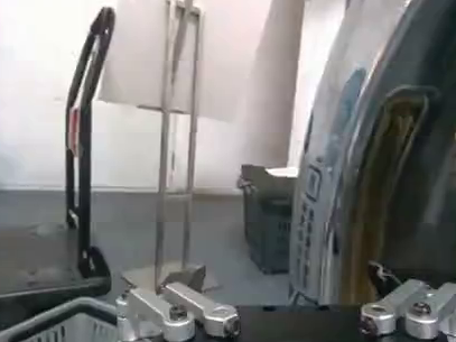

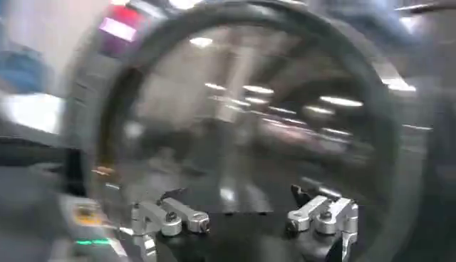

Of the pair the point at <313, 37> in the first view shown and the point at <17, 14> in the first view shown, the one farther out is the point at <17, 14> in the first view shown.
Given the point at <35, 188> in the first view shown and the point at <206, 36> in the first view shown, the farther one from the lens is the point at <35, 188> in the first view shown.
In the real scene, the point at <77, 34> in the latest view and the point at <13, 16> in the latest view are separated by 2 ft, point to point.
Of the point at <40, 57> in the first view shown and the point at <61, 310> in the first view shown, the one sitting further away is the point at <40, 57> in the first view shown.
